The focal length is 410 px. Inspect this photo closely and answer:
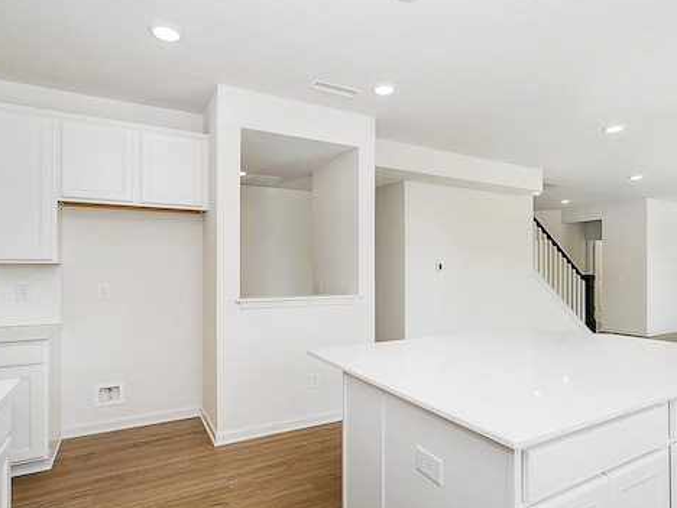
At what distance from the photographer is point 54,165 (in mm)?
2901

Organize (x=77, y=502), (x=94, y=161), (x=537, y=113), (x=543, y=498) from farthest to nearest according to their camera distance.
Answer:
(x=537, y=113) → (x=94, y=161) → (x=77, y=502) → (x=543, y=498)

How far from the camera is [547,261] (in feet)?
22.4

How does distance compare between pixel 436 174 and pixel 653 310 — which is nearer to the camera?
pixel 436 174

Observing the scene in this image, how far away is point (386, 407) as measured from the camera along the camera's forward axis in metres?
1.56

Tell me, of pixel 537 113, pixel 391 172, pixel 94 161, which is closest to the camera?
pixel 94 161

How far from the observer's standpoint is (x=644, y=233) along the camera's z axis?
24.7 ft

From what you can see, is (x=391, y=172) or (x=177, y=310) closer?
(x=177, y=310)

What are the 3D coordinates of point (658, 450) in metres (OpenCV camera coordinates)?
(1.12, 0.69, 1.38)

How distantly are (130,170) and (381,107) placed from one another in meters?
2.01

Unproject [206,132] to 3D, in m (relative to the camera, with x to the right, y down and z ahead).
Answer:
(-1.09, -1.01, 3.49)

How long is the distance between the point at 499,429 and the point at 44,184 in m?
3.16

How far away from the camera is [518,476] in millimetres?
1022

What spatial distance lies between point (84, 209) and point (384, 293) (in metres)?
3.39

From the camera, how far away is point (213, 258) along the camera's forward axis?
313cm

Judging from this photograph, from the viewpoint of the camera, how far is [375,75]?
291cm

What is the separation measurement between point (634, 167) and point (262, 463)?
5725mm

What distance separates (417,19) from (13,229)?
2.85 metres

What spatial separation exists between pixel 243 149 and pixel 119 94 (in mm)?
1006

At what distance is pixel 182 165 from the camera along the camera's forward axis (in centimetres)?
324

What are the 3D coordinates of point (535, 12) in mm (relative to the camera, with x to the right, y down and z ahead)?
(1029, -1252, 2140)

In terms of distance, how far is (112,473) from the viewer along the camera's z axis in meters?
2.63

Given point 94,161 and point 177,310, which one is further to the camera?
point 177,310
